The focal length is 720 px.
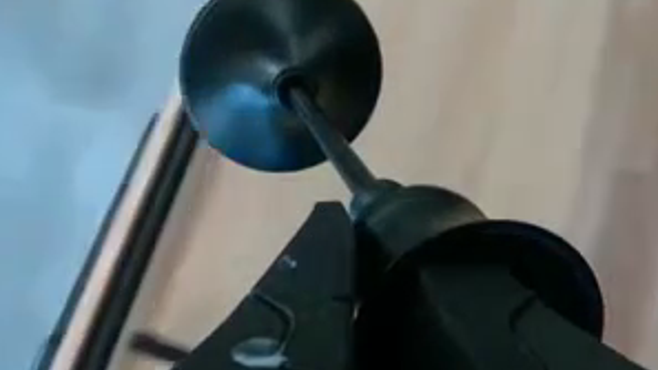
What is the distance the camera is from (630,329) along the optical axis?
509mm

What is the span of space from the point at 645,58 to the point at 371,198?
0.53 m

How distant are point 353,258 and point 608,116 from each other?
521mm

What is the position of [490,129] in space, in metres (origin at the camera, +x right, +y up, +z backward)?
(0.128, 0.045, -0.573)

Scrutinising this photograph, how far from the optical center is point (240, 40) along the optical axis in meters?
0.20

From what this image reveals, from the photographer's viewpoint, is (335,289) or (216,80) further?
(216,80)

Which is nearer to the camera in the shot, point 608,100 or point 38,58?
point 608,100

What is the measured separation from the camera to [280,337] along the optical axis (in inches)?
2.68

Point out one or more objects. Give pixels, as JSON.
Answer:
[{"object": "stem", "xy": [329, 145]}]

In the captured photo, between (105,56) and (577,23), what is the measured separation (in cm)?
148.2

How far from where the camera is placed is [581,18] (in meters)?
0.59

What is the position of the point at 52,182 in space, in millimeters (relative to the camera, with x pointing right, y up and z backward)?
(-675, 7, -1728)

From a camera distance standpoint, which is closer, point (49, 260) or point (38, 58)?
point (49, 260)

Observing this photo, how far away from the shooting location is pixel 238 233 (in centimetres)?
55.2

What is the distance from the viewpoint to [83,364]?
524 mm

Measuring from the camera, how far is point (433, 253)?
0.09 metres

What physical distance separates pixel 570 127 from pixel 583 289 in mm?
497

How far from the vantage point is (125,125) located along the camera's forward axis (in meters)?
1.75
